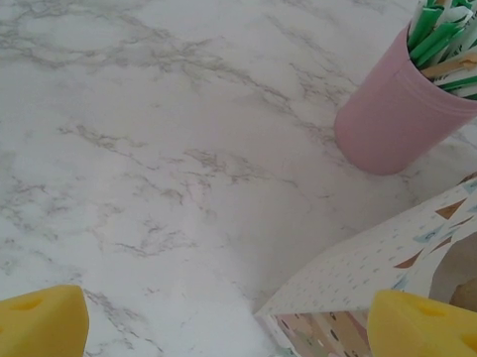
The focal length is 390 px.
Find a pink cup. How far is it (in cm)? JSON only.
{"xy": [399, 115], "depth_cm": 35.9}
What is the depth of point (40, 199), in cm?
39.6
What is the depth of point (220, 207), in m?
0.418
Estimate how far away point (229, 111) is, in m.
0.460
